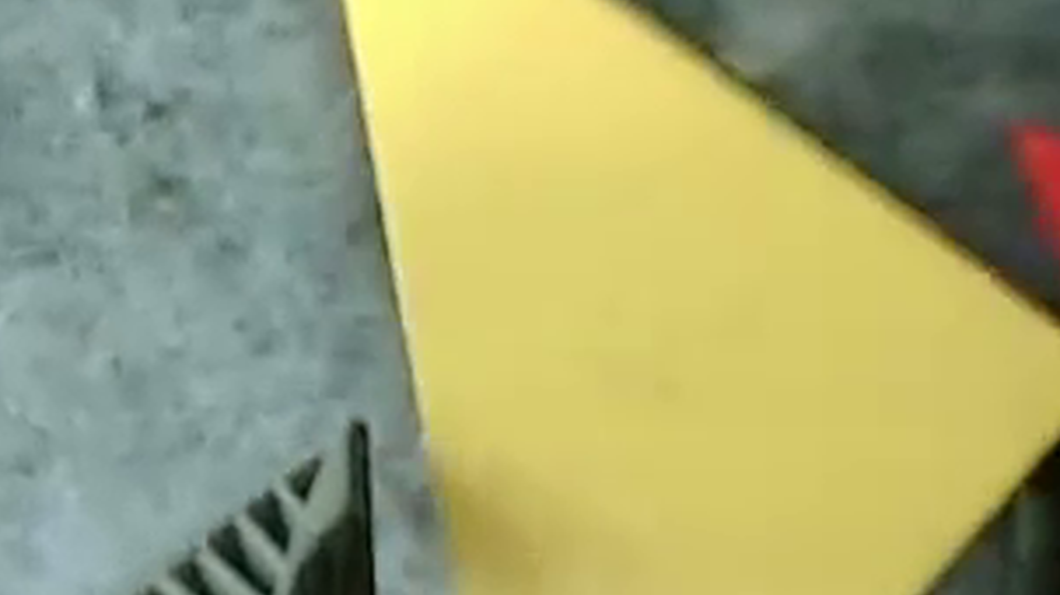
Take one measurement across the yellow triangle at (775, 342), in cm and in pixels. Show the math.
Real size: about 4.5 cm
Opposite edges: (420, 411), (1024, 295)
Size in pixels = sqrt((1024 - 420)^2 + (411 - 295)^2) = 615 px
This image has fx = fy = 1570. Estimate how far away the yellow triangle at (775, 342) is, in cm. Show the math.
Distance from the camera = focal length * real size / size in pixels = 1570 * 4.5 / 615 = 11.5 cm
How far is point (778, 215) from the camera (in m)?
0.112
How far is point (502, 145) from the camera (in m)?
0.116
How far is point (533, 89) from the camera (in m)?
0.114
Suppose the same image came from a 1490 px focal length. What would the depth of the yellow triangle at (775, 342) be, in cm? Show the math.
Distance from the camera = focal length * real size / size in pixels = 1490 * 4.5 / 615 = 10.9 cm
